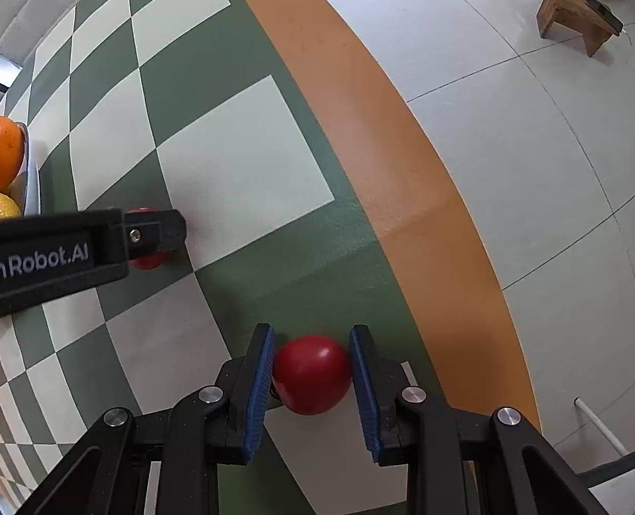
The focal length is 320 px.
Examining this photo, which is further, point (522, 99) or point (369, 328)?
point (522, 99)

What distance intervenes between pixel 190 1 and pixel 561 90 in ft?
3.156

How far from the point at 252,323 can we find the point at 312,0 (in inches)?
6.81

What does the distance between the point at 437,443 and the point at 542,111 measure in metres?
0.900

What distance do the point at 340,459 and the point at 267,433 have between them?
37 mm

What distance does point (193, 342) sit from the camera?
0.478 ft

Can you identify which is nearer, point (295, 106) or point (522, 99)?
point (295, 106)

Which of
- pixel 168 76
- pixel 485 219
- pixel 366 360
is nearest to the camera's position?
pixel 366 360

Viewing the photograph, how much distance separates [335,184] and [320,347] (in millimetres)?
67

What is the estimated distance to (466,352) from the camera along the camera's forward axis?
11.8cm

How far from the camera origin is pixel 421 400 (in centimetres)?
7.7

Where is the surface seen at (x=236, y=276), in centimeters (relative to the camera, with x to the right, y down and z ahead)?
(-3.6, 0.9, 14.1)

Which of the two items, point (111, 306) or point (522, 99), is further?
point (522, 99)

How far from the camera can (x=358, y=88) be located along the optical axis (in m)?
0.129

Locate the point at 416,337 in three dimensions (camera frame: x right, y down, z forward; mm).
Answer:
(40, 33, 123)

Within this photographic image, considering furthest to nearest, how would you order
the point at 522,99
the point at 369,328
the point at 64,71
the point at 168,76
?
the point at 522,99
the point at 64,71
the point at 168,76
the point at 369,328

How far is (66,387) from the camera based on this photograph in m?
0.172

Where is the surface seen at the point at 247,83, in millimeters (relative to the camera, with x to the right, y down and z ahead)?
(-35, -88, 143)

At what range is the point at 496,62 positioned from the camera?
0.645 meters

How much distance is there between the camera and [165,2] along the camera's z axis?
6.37 inches

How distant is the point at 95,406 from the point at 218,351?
124 millimetres

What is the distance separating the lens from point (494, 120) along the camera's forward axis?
0.665 meters

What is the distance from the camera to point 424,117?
72.0cm
